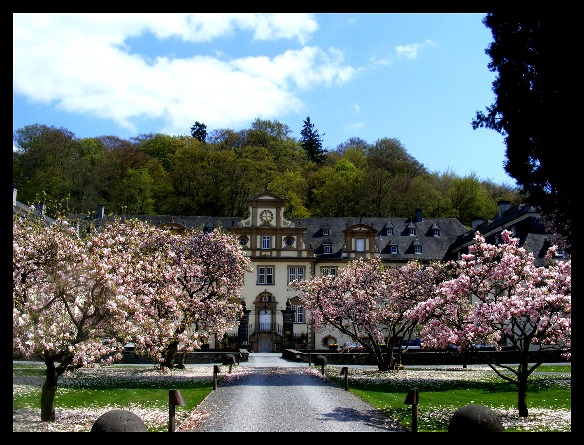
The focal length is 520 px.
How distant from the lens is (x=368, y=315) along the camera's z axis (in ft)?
85.7

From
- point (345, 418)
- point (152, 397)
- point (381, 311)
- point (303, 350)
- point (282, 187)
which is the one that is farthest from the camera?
point (282, 187)

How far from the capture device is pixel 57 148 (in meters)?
49.2

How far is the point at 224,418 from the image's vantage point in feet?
40.9

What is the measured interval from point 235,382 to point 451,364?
15.7 m

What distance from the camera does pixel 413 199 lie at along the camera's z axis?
56.4 m

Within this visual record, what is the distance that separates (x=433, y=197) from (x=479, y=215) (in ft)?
17.4

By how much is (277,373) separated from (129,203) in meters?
35.2

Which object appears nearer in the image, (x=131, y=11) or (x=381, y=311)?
(x=131, y=11)

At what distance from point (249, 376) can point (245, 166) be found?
128 feet

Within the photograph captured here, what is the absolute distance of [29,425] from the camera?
11219 millimetres

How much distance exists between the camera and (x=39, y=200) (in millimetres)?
13336

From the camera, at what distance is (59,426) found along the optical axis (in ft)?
36.7

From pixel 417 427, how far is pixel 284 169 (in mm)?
54154

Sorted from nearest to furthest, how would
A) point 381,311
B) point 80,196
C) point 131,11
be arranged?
point 131,11, point 381,311, point 80,196

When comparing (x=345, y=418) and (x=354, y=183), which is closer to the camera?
(x=345, y=418)

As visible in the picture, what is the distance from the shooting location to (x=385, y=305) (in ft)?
90.8

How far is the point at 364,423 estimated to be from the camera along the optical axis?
40.3 feet

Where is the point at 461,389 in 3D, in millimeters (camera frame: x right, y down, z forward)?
(6241, 6143, 19062)

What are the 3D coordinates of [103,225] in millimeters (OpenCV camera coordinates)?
(-15878, 259, 43531)

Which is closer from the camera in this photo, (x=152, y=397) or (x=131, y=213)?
(x=152, y=397)

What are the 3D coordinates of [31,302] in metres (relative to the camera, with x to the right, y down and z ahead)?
(-5.56, 1.71, 11.04)

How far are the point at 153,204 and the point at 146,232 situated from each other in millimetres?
35711
